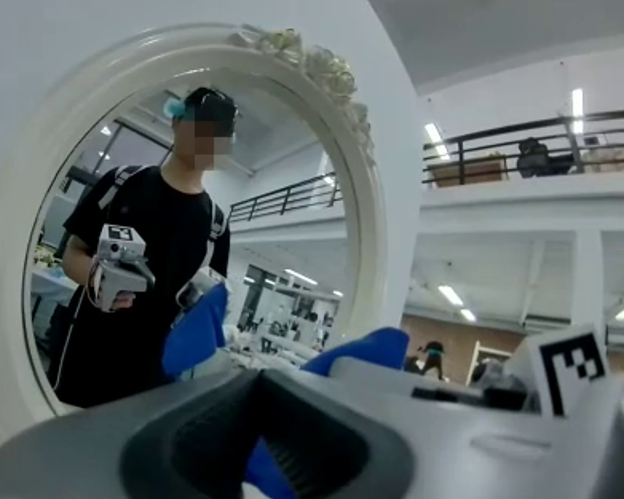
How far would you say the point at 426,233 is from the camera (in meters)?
2.57

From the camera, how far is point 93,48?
0.12 m

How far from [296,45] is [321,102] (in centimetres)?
9.5

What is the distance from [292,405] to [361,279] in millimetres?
370

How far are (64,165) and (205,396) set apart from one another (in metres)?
0.23

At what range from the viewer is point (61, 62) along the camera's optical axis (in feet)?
0.33

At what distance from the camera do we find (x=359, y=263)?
44.6cm

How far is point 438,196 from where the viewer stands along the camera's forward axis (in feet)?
8.03

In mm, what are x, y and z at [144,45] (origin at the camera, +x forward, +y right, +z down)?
(151, -146, -201)

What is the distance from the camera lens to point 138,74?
6.08 inches

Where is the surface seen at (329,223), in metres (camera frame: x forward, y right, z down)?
(3.483, 0.255, -0.363)

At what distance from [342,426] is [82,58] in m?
0.31

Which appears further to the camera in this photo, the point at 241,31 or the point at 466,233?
the point at 466,233

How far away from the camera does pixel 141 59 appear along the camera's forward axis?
0.497 feet

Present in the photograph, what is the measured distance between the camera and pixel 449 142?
2.75 m

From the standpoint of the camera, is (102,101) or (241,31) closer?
(102,101)

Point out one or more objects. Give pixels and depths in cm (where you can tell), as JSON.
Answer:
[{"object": "blue cloth", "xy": [361, 354], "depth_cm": 18.1}, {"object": "mirror", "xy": [200, 223]}]
